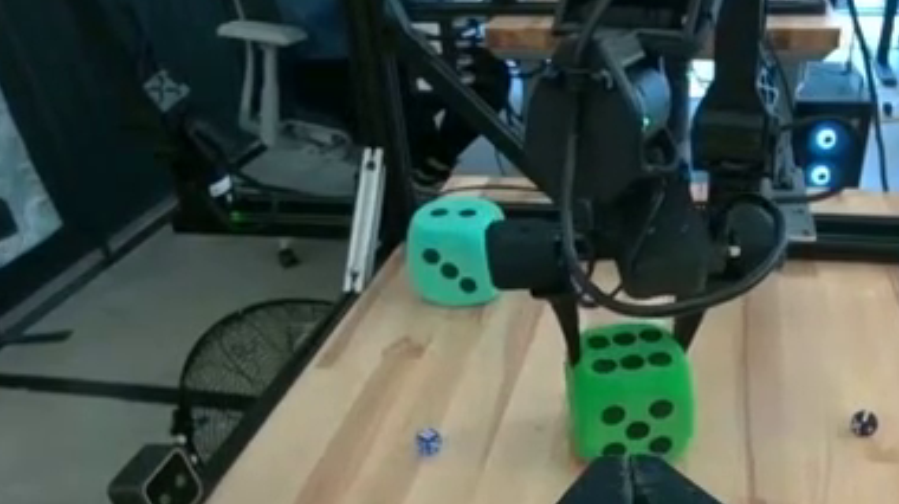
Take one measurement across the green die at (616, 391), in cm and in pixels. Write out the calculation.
True size ~ 8.2 cm
Edges: (568, 391), (691, 391)
Size in pixels = 691 - 568 = 123 px
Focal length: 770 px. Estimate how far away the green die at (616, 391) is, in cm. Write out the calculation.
Depth = focal length * true size / size in pixels = 770 * 8.2 / 123 = 51.3 cm
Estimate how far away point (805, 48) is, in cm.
157.9
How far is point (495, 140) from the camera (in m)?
0.765
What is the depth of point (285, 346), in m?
1.305
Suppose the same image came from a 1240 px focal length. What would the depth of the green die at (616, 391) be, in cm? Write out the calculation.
Depth = focal length * true size / size in pixels = 1240 * 8.2 / 123 = 82.7 cm
